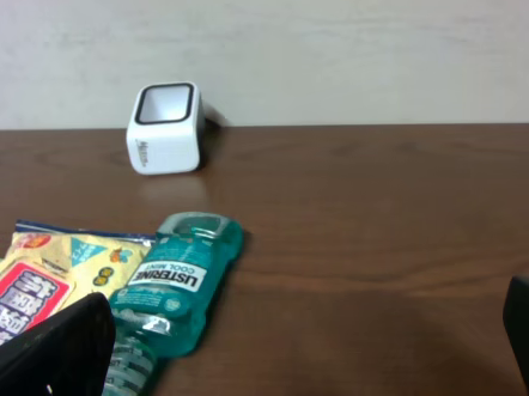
Q1. Suppose the picture is shown in a mirror. Does the snack bag at (x=55, y=268) then appear on the left?
[A] yes
[B] no
A1. B

Q2. With sorted(objs, key=lambda o: -o.x), would the snack bag at (x=55, y=268) appear after or before a detection at the image's centre column?
[A] before
[B] after
A2. B

